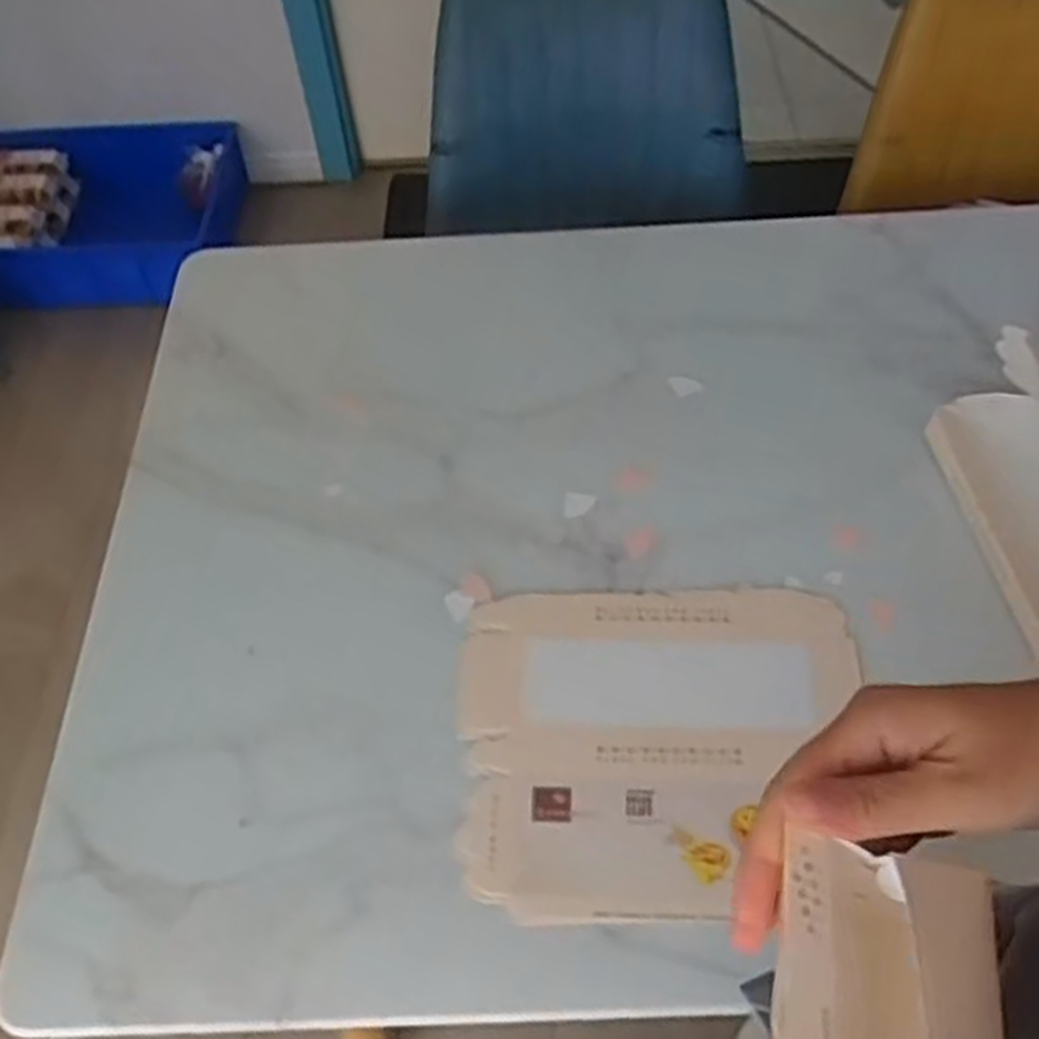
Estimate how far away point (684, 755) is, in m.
0.714
